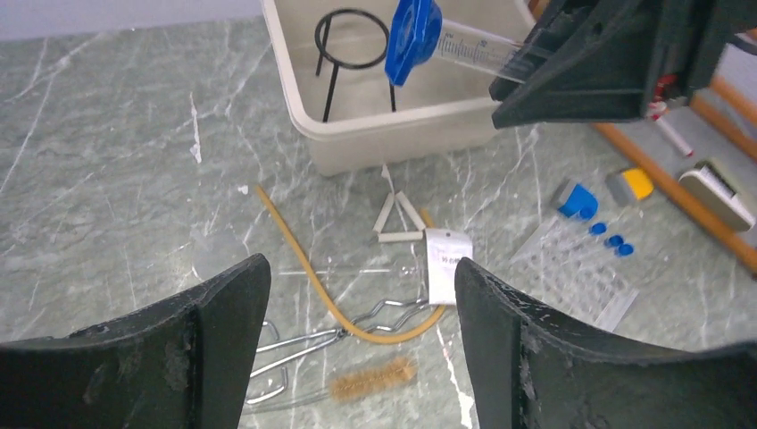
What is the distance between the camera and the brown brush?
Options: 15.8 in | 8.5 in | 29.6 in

15.8 in

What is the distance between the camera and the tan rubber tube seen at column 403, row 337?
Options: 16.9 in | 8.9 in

16.9 in

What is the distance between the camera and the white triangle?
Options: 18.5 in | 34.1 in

18.5 in

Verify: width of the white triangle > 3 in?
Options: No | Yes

No

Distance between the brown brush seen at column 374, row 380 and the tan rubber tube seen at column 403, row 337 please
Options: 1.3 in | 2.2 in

2.2 in

